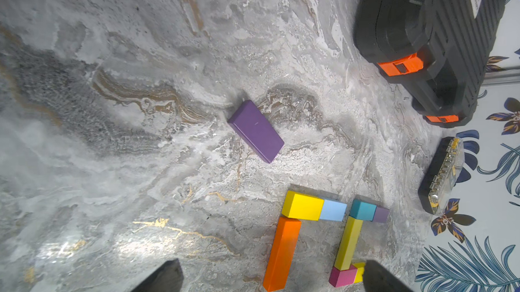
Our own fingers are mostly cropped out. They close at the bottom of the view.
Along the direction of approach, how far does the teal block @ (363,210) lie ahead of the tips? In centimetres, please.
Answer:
20.9 centimetres in the pointing direction.
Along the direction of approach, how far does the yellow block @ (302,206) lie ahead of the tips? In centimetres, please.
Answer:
13.7 centimetres in the pointing direction.
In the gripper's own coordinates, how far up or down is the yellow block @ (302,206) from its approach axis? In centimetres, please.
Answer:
You'd move 7.1 centimetres down.
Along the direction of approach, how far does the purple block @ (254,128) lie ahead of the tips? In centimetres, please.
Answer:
12.3 centimetres in the pointing direction.
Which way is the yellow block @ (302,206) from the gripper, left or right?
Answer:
Going by the photo, right.
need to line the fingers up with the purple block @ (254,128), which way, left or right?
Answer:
Should be left.
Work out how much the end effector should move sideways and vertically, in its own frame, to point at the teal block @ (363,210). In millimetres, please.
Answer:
Move the gripper 163 millimetres right and 136 millimetres down.
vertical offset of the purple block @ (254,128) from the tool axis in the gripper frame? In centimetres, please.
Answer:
You'd move 3.1 centimetres up.
